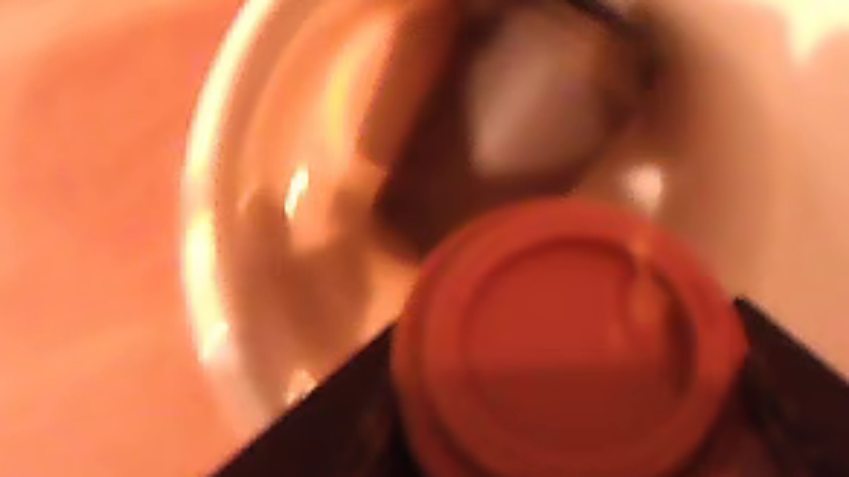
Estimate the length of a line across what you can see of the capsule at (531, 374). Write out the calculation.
Real size ≈ 2.8 cm
Opposite edges: (395, 359), (733, 398)
Size in the image = √((733 − 395)² + (398 − 359)²) = 340 px
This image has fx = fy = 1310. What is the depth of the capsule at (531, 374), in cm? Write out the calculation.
Depth = focal length × real size ÷ size in the image = 1310 × 2.8 ÷ 340 = 10.8 cm
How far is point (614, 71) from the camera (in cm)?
19.4
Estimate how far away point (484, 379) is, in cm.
10.5
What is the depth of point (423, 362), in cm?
10.7
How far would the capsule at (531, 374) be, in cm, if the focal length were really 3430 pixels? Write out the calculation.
Depth = focal length × real size ÷ size in the image = 3430 × 2.8 ÷ 340 = 28.2 cm
